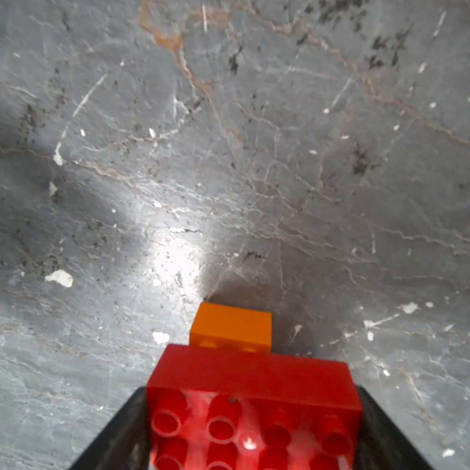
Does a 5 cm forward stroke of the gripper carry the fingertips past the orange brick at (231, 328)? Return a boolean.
True

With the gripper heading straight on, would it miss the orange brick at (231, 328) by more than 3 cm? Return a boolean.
False

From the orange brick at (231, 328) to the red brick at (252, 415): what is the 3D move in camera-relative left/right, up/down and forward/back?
Right 0.8 cm, down 1.6 cm, back 2.6 cm.

